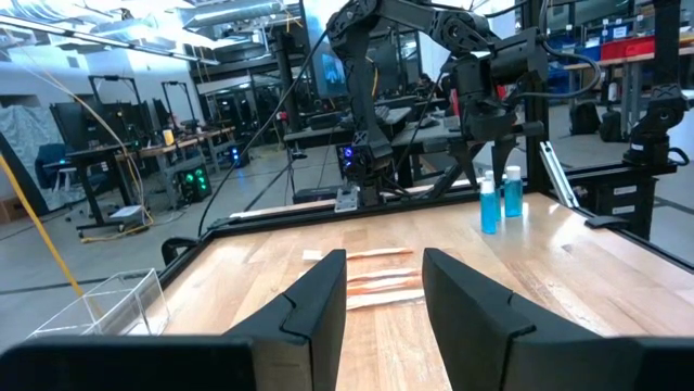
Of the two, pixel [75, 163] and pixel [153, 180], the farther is pixel [153, 180].
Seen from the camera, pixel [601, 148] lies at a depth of 3.85 m.
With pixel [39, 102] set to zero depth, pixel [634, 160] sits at -4.07 m.
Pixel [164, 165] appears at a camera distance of 4.44 m.
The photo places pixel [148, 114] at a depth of 4.58 m.
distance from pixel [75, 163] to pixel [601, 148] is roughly 5.72 m
